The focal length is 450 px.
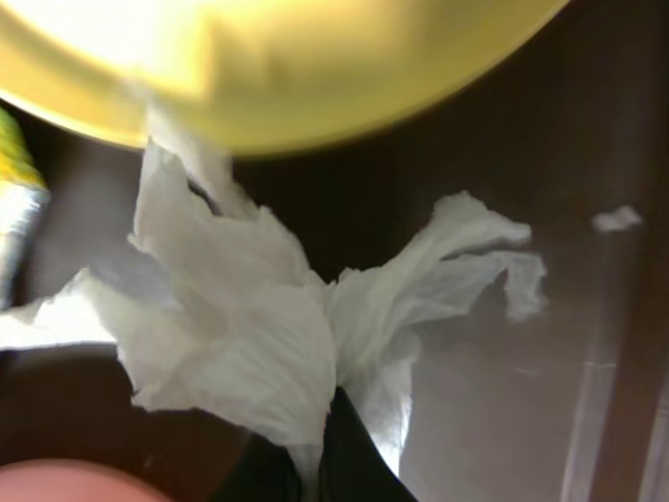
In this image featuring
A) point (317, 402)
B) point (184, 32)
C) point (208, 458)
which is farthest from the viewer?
point (208, 458)

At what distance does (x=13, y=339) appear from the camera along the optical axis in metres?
0.12

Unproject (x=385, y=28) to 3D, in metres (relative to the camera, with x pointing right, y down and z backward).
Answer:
(0.012, -0.054, -0.111)

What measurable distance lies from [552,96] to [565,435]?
98 millimetres

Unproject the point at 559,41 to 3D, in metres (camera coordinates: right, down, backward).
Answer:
(0.056, -0.053, -0.117)

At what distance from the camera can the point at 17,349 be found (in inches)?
4.84

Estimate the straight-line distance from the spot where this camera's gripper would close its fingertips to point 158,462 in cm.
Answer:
6.6

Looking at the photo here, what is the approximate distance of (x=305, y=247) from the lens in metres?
0.12

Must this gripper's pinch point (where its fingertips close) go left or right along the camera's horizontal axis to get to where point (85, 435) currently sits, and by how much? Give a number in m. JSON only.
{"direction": "left", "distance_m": 0.067}

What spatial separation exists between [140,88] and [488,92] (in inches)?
3.47

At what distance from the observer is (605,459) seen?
141mm

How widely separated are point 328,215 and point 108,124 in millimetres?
58

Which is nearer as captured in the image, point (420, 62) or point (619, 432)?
point (420, 62)

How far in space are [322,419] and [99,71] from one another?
0.10 metres

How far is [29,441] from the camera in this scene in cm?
12.9

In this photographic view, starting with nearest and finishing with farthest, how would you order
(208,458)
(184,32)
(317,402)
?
(317,402)
(184,32)
(208,458)

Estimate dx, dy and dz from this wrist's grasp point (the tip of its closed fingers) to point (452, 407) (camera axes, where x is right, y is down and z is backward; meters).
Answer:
(0.042, 0.012, -0.041)

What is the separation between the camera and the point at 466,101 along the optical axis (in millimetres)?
119

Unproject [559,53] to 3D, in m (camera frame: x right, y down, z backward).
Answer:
(0.056, -0.050, -0.117)

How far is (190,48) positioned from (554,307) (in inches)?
4.71

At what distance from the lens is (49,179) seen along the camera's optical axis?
0.373 feet

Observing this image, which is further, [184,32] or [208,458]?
[208,458]

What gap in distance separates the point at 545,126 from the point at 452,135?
0.02 metres

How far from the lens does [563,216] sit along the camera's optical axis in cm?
12.6

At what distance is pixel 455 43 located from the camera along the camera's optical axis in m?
0.11

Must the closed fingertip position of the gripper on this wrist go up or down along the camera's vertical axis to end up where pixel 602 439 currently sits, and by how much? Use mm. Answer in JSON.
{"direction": "down", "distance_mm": 22}

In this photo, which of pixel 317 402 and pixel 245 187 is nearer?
pixel 317 402
